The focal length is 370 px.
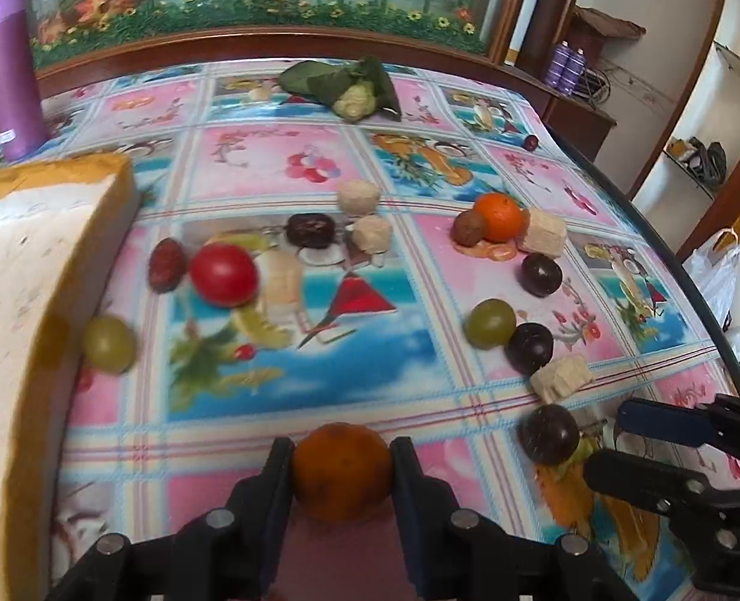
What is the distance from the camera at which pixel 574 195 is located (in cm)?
35.7

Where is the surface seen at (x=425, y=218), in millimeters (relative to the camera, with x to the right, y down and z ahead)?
(38, -56, 245)

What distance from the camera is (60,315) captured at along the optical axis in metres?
0.108

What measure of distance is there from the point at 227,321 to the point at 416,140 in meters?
0.270

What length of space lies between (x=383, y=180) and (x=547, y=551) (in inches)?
9.95

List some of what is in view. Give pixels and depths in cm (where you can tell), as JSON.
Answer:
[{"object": "dull orange mandarin", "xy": [341, 471], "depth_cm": 9.4}, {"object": "purple flask", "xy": [14, 70]}, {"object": "leafy cauliflower", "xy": [352, 91], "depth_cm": 32.2}, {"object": "red tomato", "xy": [224, 275], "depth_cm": 15.1}]

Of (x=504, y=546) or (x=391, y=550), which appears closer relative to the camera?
(x=504, y=546)

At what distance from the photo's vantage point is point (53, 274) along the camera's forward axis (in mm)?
154

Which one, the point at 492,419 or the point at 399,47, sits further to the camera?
the point at 399,47

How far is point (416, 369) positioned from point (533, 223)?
0.453 feet

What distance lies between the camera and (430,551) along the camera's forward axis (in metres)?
0.065

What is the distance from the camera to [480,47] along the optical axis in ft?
3.660

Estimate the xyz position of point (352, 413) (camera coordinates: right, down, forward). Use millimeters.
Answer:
(-7, 45, 144)

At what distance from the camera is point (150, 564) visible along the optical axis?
2.11 inches

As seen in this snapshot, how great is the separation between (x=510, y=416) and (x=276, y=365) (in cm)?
10.9

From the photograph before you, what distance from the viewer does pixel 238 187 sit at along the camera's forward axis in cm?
23.1

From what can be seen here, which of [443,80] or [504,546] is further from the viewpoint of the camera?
[443,80]

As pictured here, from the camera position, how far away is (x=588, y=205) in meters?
0.350
